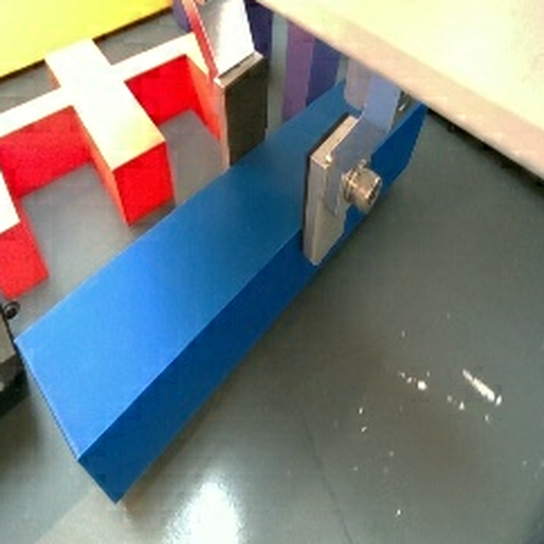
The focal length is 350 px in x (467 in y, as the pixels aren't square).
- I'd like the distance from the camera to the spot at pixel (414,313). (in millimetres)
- about 176 millimetres
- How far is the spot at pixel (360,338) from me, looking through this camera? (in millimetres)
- about 168 millimetres
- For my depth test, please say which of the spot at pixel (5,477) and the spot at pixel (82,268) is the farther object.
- the spot at pixel (82,268)
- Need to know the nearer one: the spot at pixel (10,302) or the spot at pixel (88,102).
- the spot at pixel (10,302)
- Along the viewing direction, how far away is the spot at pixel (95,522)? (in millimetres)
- about 125 millimetres
